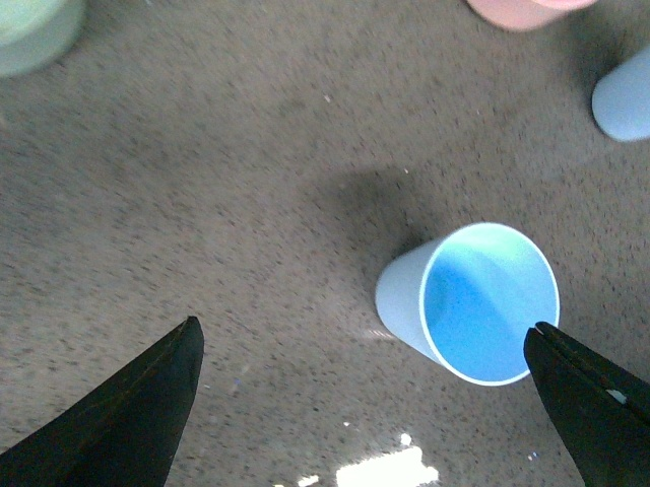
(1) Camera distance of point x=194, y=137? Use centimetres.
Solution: 24.5
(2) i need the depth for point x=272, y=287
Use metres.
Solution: 0.244
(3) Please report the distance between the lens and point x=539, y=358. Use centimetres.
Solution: 9.6
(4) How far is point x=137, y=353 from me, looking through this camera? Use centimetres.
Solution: 22.1
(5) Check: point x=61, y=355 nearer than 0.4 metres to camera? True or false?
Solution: true
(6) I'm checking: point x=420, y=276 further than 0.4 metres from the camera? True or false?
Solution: false
